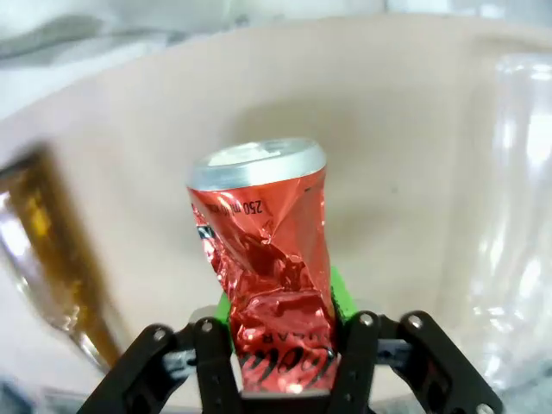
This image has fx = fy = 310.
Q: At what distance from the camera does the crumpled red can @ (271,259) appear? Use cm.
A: 10.2
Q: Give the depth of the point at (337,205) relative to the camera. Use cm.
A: 17.5
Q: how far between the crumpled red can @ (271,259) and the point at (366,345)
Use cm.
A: 4.2
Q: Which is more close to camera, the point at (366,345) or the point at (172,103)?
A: point at (366,345)
